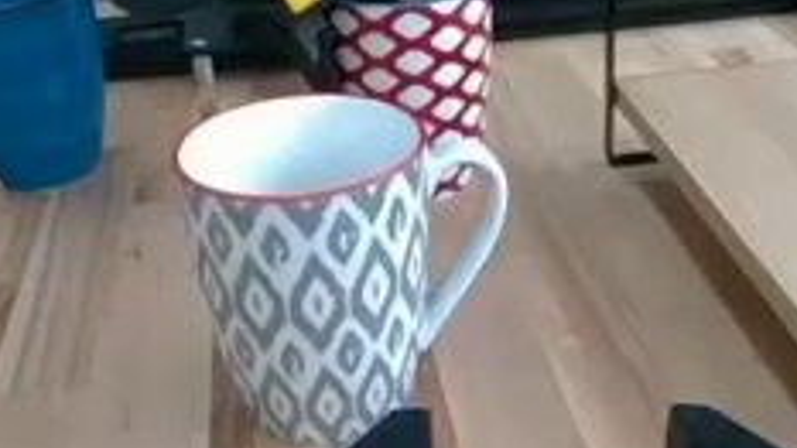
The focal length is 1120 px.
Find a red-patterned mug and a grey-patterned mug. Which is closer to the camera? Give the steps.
Red-patterned mug: pixel (412, 49), depth ~ 49.8 cm
Grey-patterned mug: pixel (268, 224), depth ~ 34.0 cm
Depths: 34.0 < 49.8
Closer to the camera: grey-patterned mug
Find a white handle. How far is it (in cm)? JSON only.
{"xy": [456, 152], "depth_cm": 38.2}
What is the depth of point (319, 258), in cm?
34.8
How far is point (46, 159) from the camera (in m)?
0.575
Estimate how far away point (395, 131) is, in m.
0.386
